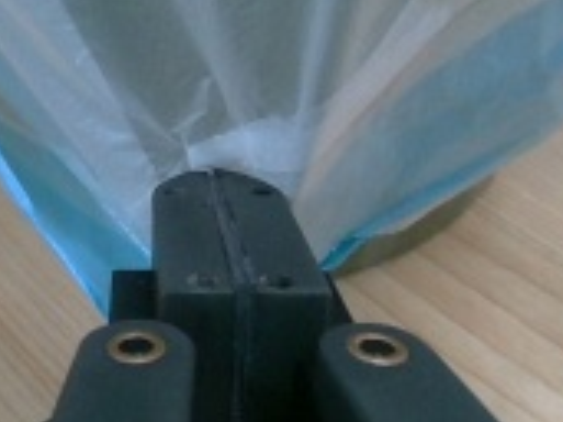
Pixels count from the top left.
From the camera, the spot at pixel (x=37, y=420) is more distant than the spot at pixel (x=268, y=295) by 7.7 centimetres.
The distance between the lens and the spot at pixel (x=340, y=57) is 11.5 centimetres.
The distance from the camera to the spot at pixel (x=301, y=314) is 8.0 centimetres.
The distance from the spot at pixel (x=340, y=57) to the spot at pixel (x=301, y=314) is 5.0 centimetres.
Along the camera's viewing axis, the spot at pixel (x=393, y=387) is 6.8 centimetres out.
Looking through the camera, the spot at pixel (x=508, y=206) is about 20.1 centimetres away.
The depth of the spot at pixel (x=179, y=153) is 12.3 centimetres.
